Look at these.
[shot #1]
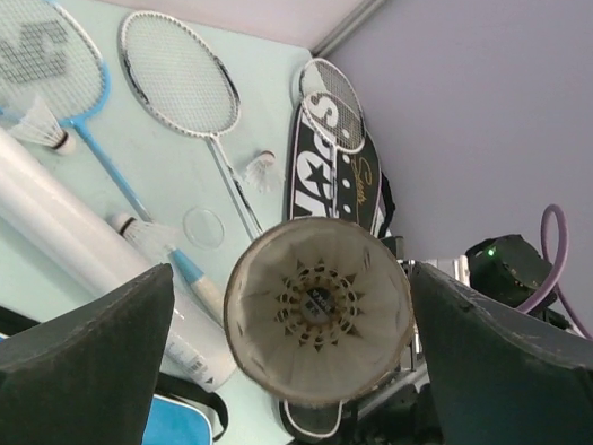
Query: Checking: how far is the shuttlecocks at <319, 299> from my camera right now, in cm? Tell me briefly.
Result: It's about 16.1 cm away.
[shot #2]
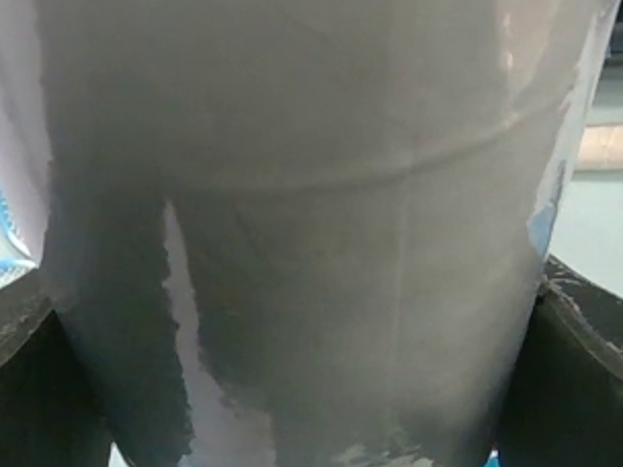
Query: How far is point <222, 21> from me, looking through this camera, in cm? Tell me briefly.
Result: 5.4 cm or so.
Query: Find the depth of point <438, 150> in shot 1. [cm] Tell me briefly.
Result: I'd estimate 92.0 cm.
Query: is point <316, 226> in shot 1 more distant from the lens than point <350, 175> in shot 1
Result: No
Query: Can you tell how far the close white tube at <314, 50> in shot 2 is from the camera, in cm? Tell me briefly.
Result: 5.6 cm, roughly.
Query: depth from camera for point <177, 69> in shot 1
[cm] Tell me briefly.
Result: That's 71.8 cm.
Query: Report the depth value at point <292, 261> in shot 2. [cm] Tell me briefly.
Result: About 7.2 cm from the camera.
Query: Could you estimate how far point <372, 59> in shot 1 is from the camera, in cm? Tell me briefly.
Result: It's about 100.0 cm away.
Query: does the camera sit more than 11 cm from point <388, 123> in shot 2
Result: No
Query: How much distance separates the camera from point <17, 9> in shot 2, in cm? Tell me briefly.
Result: Looks like 5.7 cm.
